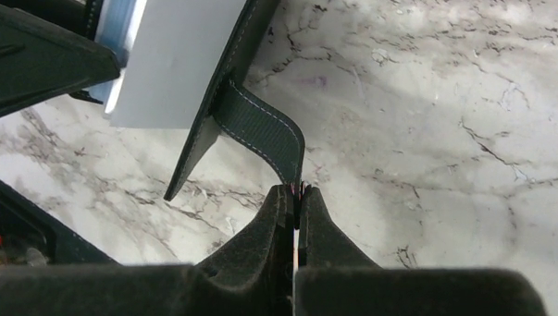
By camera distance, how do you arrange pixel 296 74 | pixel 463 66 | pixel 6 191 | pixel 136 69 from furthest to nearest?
pixel 6 191 > pixel 296 74 > pixel 136 69 > pixel 463 66

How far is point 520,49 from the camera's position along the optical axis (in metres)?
0.152

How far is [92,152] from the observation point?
1.045 ft

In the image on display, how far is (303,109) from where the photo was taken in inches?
8.35

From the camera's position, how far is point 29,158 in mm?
368

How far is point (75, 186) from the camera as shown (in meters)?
0.341

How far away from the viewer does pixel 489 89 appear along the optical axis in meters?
0.162

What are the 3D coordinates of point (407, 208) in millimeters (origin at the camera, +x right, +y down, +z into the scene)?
(64, 25, 194)

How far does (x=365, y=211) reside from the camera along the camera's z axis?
0.206 m

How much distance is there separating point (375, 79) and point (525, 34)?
65mm

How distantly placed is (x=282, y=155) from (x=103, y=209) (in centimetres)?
22.7

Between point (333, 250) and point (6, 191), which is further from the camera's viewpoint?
point (6, 191)

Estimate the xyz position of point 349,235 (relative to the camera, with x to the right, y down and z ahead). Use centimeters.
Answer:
(3.8, 4.1, 21.4)

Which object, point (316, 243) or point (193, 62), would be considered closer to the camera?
point (316, 243)

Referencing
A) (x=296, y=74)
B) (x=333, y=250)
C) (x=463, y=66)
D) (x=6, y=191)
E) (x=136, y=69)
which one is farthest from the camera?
(x=6, y=191)

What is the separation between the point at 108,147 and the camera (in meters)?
0.306

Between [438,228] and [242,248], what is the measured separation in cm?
13.0

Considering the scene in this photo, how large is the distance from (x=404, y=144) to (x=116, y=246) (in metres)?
0.248

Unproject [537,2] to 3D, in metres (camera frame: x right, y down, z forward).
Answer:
(0.101, -0.061, 0.146)

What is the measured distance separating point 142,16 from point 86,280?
0.161 metres

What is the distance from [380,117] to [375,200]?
0.043 meters

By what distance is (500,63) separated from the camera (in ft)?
0.516

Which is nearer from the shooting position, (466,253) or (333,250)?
(333,250)
